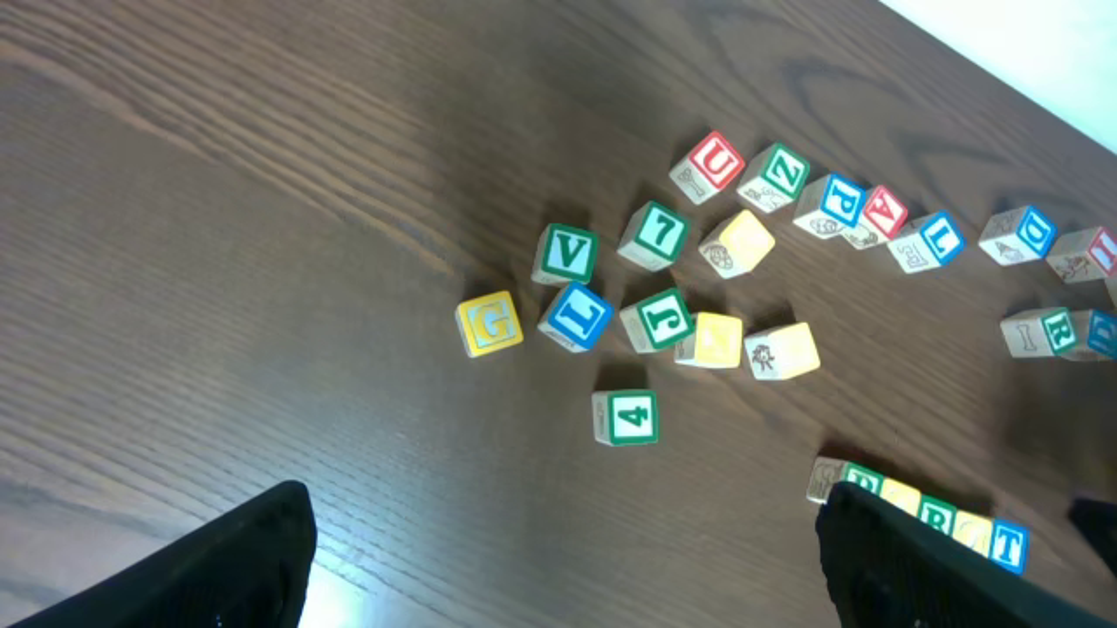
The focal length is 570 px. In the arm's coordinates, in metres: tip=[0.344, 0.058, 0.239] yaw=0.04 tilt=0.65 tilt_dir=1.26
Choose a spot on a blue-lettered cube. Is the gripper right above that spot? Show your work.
Blue-lettered cube: pixel (580, 313)
Spot straight below the gripper: (452, 432)
Offset right in the image ≈ 0.068 m
Offset up in the image ≈ 0.068 m
Image right, in the arm's axes = (cos(yaw), sin(yaw)) = (cos(0.04), sin(0.04)) = (0.999, 0.040)
Image up, in the arm's axes = (-sin(yaw), cos(yaw)) = (-0.040, 0.999)
Move = offset right * image right + offset up * image up = 0.068 * (0.999, 0.040) + 0.068 * (-0.040, 0.999) = (0.065, 0.071) m
New position = tip + move = (0.344, 0.058) + (0.065, 0.071) = (0.409, 0.129) m
Distance to move = sqrt(0.065^2 + 0.071^2) = 0.096 m
Lined up (within 0.02 m)? 0.096 >= 0.02, so no
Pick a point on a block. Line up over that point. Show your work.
Block: pixel (486, 316)
Spot straight below the gripper: (452, 432)
Offset right in the image ≈ 0.014 m
Offset up in the image ≈ 0.065 m
Image right, in the arm's axes = (cos(yaw), sin(yaw)) = (cos(0.04), sin(0.04)) = (0.999, 0.040)
Image up, in the arm's axes = (-sin(yaw), cos(yaw)) = (-0.040, 0.999)
Move = offset right * image right + offset up * image up = 0.014 * (0.999, 0.040) + 0.065 * (-0.040, 0.999) = (0.011, 0.065) m
New position = tip + move = (0.344, 0.058) + (0.011, 0.065) = (0.355, 0.123) m
Distance to move = sqrt(0.011^2 + 0.065^2) = 0.066 m
Lined up before the move (within 0.02 m)? 0.066 >= 0.02, so no
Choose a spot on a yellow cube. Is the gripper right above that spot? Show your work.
Yellow cube: pixel (707, 349)
Spot straight below the gripper: (452, 432)
Offset right in the image ≈ 0.148 m
Offset up in the image ≈ 0.050 m
Image right, in the arm's axes = (cos(yaw), sin(yaw)) = (cos(0.04), sin(0.04)) = (0.999, 0.040)
Image up, in the arm's axes = (-sin(yaw), cos(yaw)) = (-0.040, 0.999)
Move = offset right * image right + offset up * image up = 0.148 * (0.999, 0.040) + 0.050 * (-0.040, 0.999) = (0.146, 0.056) m
New position = tip + move = (0.344, 0.058) + (0.146, 0.056) = (0.490, 0.114) m
Distance to move = sqrt(0.146^2 + 0.056^2) = 0.156 m
Lined up (within 0.02 m)? 0.156 >= 0.02, so no
